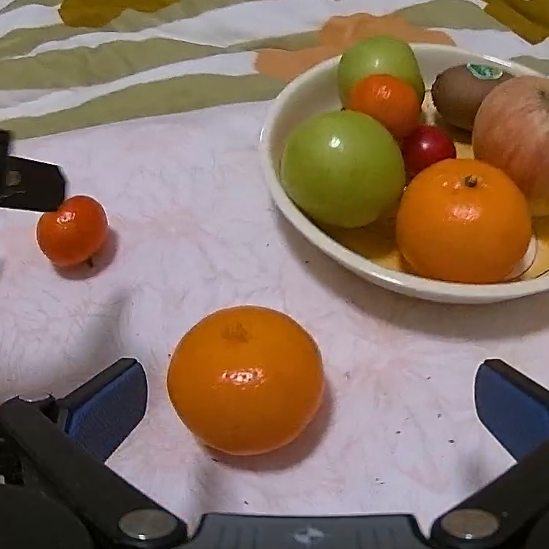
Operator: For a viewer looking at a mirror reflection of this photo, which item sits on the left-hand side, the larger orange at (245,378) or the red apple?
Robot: The red apple.
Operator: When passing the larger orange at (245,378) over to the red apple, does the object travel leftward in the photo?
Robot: No.
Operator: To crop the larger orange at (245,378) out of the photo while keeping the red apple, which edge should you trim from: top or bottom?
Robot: Bottom.
